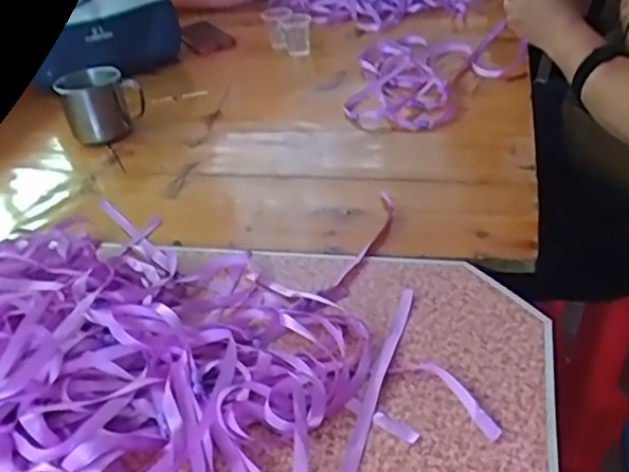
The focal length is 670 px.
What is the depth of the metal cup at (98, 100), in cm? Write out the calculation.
Endpoints: (66, 118), (140, 86)
True size ~ 11.1 cm
Size in pixels = sqrt((140 - 66)**2 + (118 - 86)**2) = 81 px
Depth = focal length * true size / size in pixels = 670 * 11.1 / 81 = 91.8 cm
